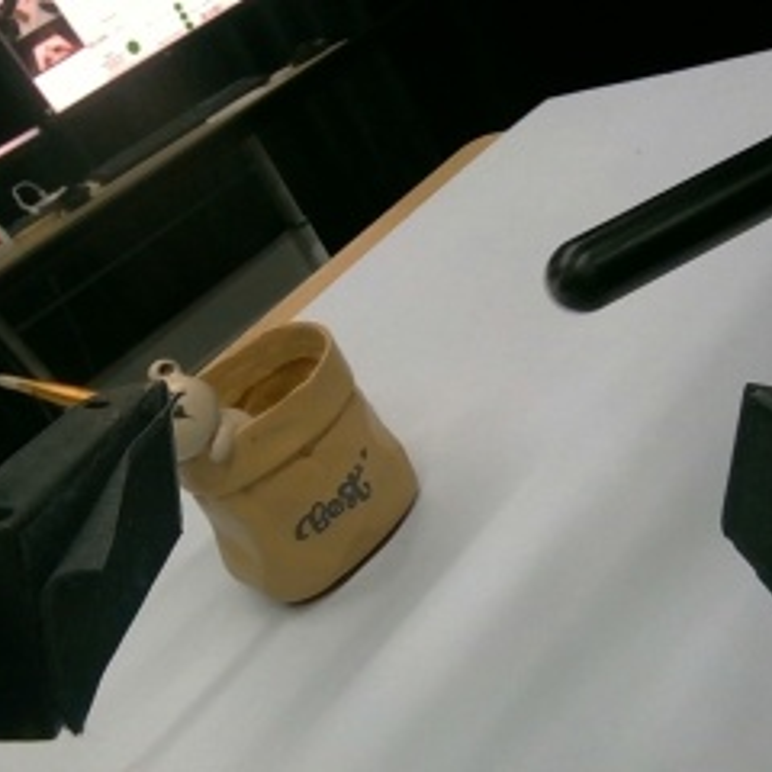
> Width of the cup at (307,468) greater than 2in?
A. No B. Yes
B
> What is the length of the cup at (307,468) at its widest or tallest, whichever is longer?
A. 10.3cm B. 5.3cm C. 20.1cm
A
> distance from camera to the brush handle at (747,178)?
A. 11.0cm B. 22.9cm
A
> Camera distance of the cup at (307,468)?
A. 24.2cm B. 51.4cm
A
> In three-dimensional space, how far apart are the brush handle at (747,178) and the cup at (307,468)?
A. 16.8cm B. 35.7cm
A
